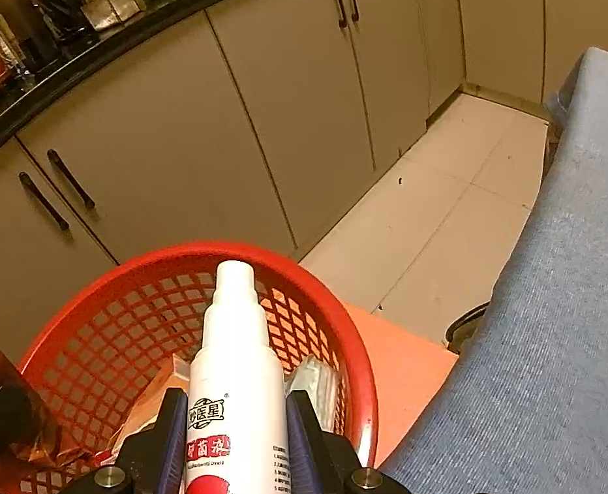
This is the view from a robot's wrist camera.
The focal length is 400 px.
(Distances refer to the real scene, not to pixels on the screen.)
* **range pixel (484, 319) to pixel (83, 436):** 24.8 centimetres
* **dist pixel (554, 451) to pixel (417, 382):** 19.0 centimetres
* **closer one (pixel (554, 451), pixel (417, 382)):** pixel (554, 451)
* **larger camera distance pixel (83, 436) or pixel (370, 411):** pixel (83, 436)
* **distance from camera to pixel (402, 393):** 29.8 centimetres
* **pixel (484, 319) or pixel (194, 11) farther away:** pixel (194, 11)
